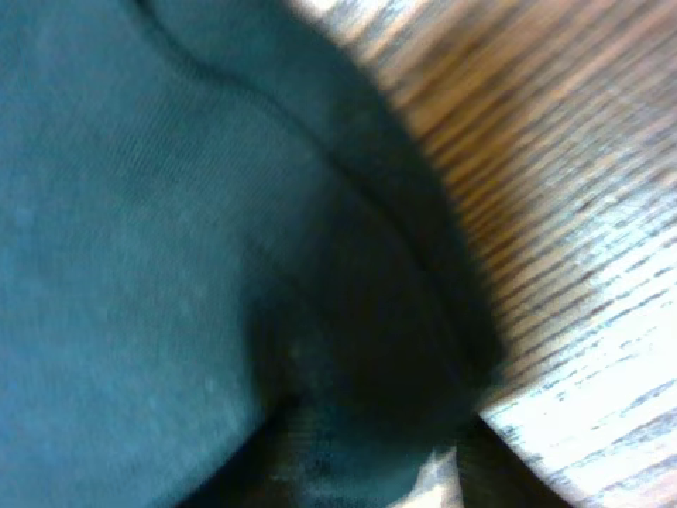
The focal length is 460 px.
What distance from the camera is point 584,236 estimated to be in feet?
0.242

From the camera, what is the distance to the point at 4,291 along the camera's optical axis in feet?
0.350

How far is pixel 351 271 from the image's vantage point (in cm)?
8.5

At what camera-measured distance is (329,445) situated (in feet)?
0.336

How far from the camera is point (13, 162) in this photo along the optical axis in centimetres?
9.2

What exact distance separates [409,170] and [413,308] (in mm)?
26

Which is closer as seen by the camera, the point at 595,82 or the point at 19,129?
the point at 595,82

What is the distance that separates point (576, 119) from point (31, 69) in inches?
3.59

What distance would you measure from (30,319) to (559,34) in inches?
4.73

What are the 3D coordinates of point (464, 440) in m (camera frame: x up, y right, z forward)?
(-0.031, 0.021, 0.074)

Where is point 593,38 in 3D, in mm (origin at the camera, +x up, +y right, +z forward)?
(31, 36, 62)

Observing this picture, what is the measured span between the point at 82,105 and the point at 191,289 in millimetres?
39

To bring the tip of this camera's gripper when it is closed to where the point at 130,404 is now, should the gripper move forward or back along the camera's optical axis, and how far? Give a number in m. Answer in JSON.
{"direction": "forward", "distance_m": 0.018}

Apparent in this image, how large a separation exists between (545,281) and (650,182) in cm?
2.3

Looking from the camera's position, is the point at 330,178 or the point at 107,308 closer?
the point at 330,178

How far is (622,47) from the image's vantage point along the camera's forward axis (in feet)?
0.202

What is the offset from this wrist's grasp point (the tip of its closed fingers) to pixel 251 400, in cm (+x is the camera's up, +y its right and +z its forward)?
(0.2, -2.6, 0.8)

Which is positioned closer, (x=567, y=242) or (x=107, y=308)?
(x=567, y=242)

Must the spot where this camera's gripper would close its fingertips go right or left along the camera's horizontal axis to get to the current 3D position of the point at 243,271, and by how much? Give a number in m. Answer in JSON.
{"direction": "left", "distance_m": 0.026}

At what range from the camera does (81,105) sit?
8.4 cm

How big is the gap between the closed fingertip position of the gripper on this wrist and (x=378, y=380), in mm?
9

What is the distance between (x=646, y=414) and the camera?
8.6 cm

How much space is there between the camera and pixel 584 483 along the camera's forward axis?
0.096 meters

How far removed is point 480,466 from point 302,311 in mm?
43

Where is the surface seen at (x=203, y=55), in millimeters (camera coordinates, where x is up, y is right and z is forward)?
(32, -22, 75)
